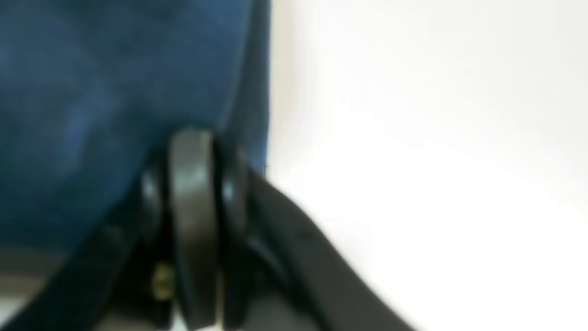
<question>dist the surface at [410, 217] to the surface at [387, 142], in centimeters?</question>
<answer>2.0cm</answer>
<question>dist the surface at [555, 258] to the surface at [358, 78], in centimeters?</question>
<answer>6.8cm</answer>
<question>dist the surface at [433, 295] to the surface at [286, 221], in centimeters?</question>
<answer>5.8cm</answer>
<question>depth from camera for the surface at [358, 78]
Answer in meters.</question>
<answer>0.125m</answer>
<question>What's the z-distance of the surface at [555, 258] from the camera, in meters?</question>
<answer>0.130m</answer>
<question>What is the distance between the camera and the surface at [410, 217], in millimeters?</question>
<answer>126mm</answer>
